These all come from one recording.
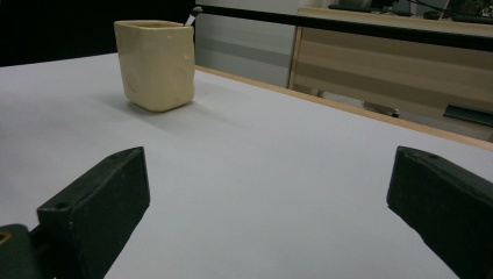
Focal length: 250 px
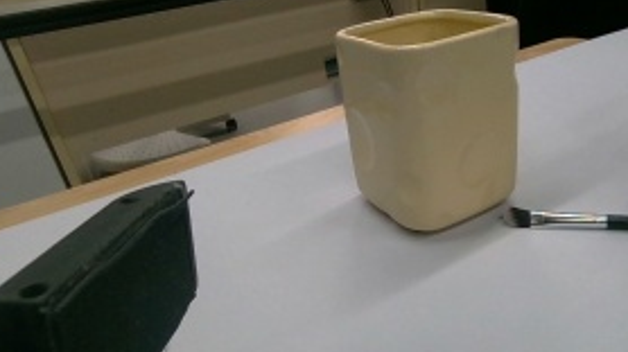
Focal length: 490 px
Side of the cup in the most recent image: right.
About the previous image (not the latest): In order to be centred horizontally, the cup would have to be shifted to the right.
